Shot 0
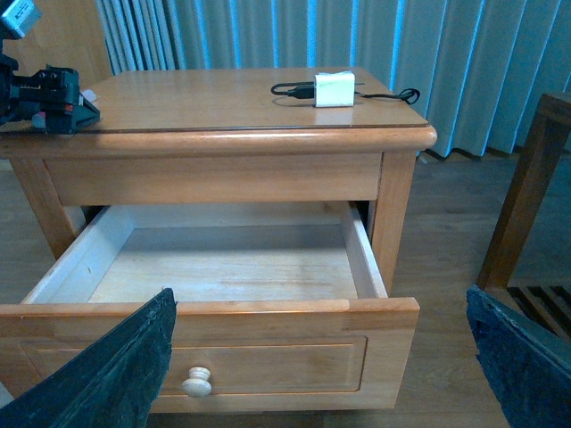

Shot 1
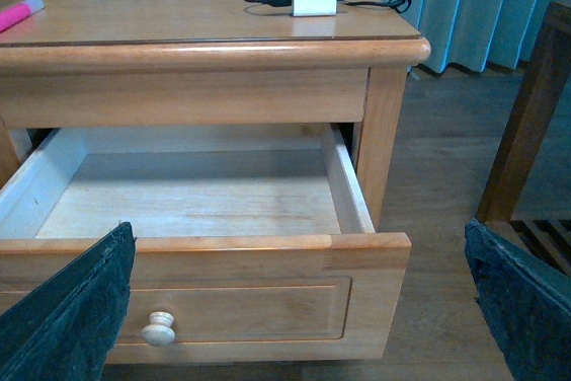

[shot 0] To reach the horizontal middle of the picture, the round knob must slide right.
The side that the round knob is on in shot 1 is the left.
